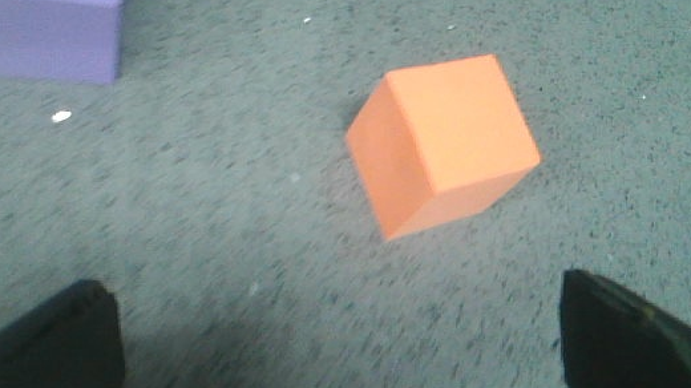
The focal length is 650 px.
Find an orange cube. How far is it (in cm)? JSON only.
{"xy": [439, 141], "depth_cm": 28.2}
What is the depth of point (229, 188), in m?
0.31
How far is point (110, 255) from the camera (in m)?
0.28
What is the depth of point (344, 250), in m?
0.31
